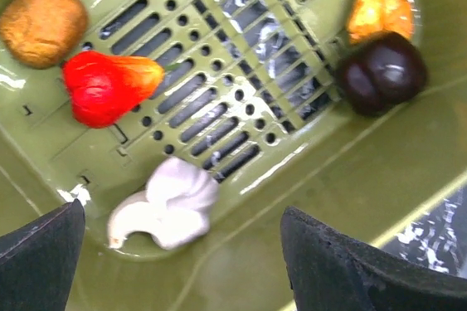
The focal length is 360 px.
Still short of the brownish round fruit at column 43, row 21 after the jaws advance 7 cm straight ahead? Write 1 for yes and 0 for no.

1

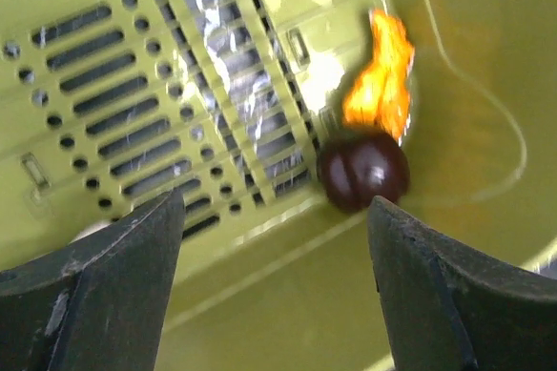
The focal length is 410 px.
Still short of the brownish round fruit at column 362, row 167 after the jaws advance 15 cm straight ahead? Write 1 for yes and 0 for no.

0

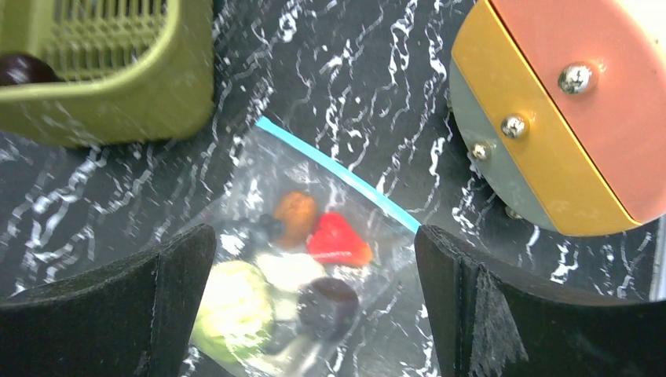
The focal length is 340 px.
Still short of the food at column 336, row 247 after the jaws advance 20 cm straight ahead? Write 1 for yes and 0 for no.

0

